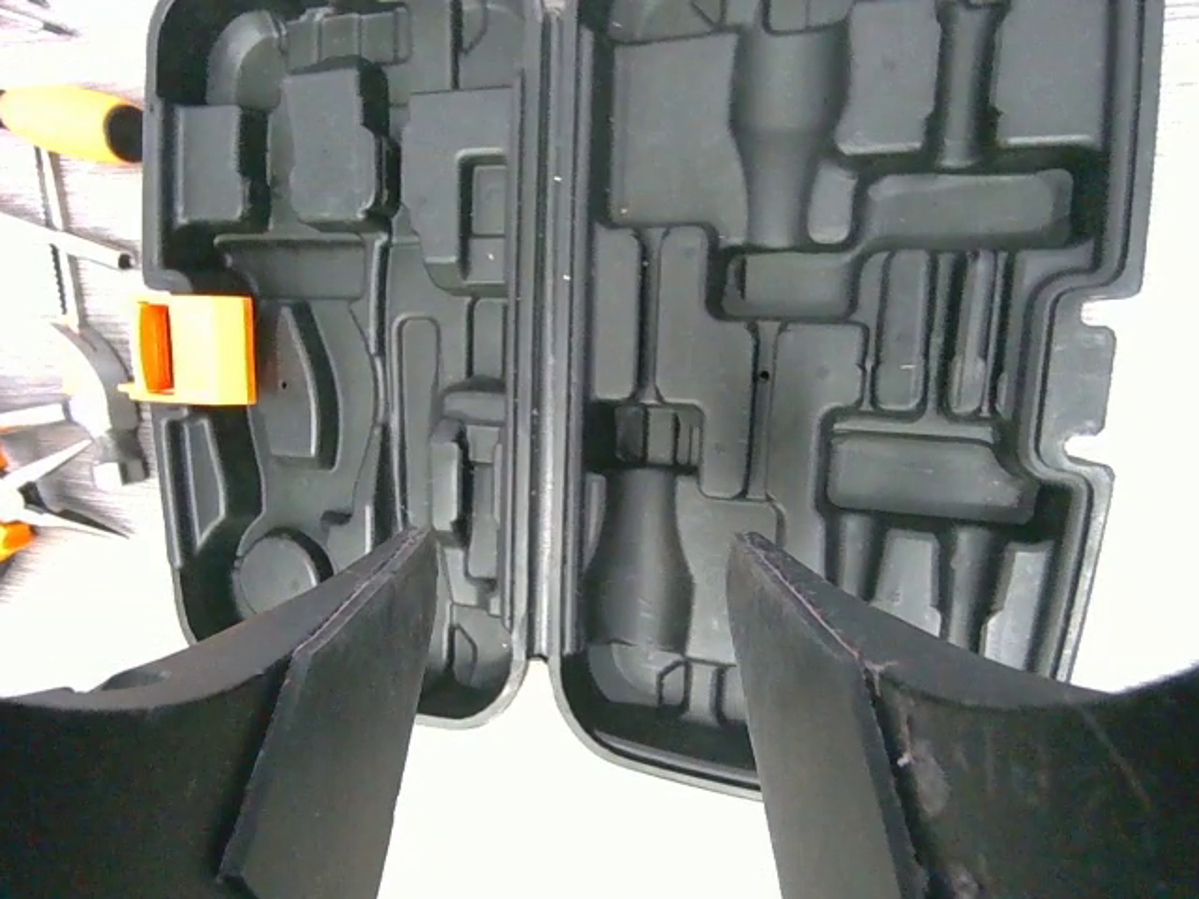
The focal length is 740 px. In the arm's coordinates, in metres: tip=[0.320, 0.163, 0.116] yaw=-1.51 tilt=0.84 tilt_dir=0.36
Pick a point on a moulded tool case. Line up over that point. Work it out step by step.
Moulded tool case: at (626, 285)
Where the gripper would land: (675, 491)
Gap right in the image ≈ -0.011 m
Gap up in the image ≈ 0.064 m
Image right, in the arm's axes = (cos(yaw), sin(yaw)) = (cos(-1.51), sin(-1.51)) = (0.061, -0.998)
Image up, in the arm's axes = (-sin(yaw), cos(yaw)) = (0.998, 0.061)
Move = gap right · image right + gap up · image up = -0.011 · (0.061, -0.998) + 0.064 · (0.998, 0.061) = (0.063, 0.015) m
Target = tip + move = (0.320, 0.163) + (0.063, 0.015) = (0.383, 0.178) m
Length of the move = √(0.063² + 0.015²) = 0.065 m
Lined up to begin with (within 0.02 m)? 0.065 ≥ 0.02, so no
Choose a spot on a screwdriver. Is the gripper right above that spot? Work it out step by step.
Screwdriver: at (68, 120)
Where the gripper would land: (675, 491)
Gap right in the image ≈ -0.231 m
Gap up in the image ≈ 0.137 m
Image right, in the arm's axes = (cos(yaw), sin(yaw)) = (cos(-1.51), sin(-1.51)) = (0.061, -0.998)
Image up, in the arm's axes = (-sin(yaw), cos(yaw)) = (0.998, 0.061)
Move = gap right · image right + gap up · image up = -0.231 · (0.061, -0.998) + 0.137 · (0.998, 0.061) = (0.123, 0.239) m
Target = tip + move = (0.320, 0.163) + (0.123, 0.239) = (0.443, 0.402) m
Length of the move = √(0.123² + 0.239²) = 0.269 m
Lined up (within 0.02 m)? 0.269 ≥ 0.02, so no
